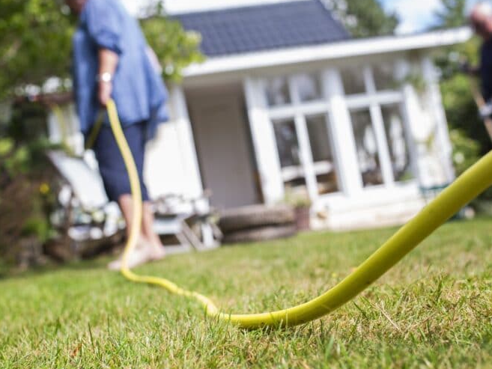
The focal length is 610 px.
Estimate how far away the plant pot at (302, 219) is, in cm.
907.4
